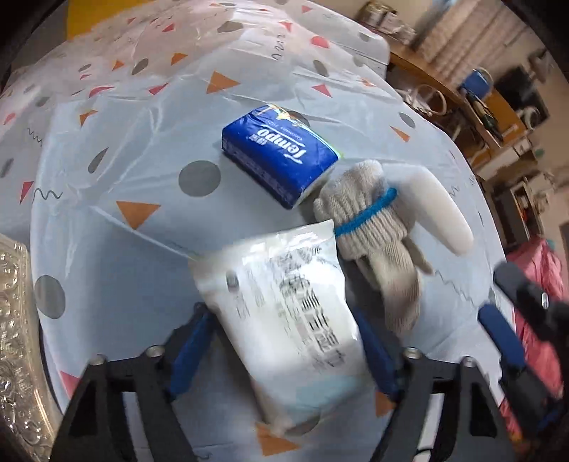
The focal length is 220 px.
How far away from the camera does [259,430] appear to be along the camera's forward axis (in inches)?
4.05

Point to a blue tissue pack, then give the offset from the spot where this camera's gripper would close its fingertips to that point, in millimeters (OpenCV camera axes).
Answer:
(278, 154), offset (-2, -96, 4)

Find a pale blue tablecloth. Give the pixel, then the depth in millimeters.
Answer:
(117, 199), 124 millimeters

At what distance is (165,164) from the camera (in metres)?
0.141

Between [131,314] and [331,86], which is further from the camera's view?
[331,86]

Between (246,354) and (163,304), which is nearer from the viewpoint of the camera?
(246,354)

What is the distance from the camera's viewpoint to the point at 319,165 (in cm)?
13.8

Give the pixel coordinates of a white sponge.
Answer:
(437, 210)

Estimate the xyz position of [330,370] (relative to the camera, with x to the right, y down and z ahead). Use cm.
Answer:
(2.2, 5.5, 8.6)

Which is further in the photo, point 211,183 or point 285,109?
point 285,109

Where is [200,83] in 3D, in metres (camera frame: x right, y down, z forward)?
(-0.075, -0.150, 0.147)

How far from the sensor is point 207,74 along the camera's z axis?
147mm

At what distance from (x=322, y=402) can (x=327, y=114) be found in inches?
9.61

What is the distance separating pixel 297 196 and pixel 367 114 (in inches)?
7.18

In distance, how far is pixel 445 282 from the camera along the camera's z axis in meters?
0.173

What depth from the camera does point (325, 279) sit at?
0.323 ft

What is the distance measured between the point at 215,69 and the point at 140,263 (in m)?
0.183

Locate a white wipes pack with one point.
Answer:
(284, 312)

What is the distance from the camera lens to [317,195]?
0.161m

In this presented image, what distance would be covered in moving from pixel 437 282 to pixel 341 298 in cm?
14.4

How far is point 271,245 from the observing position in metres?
0.101
